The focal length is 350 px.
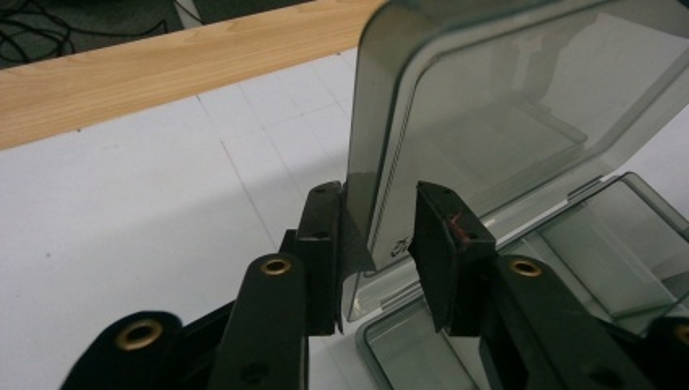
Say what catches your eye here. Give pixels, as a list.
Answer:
- lid (520,122)

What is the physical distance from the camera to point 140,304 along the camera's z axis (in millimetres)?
200

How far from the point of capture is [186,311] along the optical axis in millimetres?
199
